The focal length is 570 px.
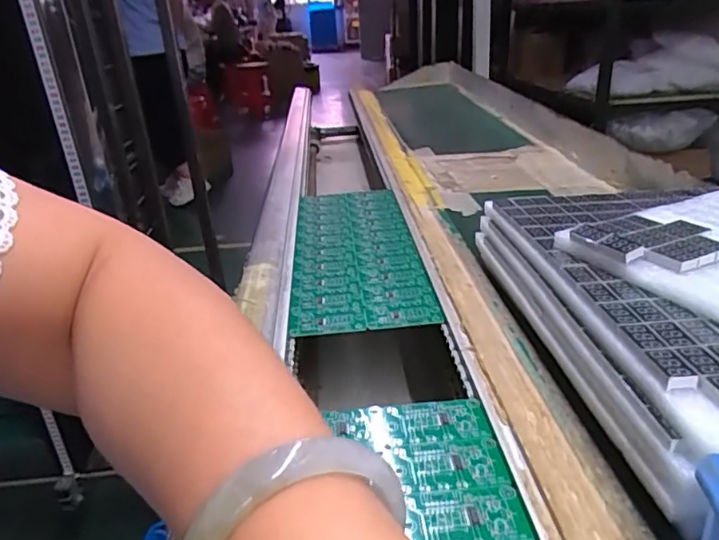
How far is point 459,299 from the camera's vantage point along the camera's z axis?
0.488 m

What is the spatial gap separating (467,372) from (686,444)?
0.557 feet

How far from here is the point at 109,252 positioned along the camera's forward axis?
0.791 ft

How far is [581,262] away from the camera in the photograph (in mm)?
371

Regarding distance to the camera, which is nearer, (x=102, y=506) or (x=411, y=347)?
(x=411, y=347)

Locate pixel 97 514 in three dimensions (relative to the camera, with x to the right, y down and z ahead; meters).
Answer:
(-0.555, 0.517, 1.210)

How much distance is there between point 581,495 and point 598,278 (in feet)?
0.429

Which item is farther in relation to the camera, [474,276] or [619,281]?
[474,276]

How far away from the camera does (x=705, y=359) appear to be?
269mm

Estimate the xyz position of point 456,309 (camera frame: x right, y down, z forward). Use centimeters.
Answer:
(8.1, 3.3, 47.9)

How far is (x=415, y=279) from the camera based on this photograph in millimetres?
547

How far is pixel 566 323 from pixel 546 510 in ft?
0.390

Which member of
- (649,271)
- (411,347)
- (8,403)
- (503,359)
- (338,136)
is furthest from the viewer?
(338,136)

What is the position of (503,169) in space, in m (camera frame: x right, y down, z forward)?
(0.231, -0.161, 0.914)

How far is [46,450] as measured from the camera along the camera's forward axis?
44.99 inches

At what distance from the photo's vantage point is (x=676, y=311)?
0.309 metres

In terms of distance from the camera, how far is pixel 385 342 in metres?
0.572

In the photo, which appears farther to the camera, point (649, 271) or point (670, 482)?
point (649, 271)

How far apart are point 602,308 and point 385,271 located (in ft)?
0.915

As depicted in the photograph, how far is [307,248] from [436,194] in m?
0.225

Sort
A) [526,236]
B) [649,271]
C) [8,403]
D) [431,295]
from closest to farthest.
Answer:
[649,271]
[526,236]
[431,295]
[8,403]

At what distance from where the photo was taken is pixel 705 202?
43.5 cm

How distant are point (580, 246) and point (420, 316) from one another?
15.0 centimetres
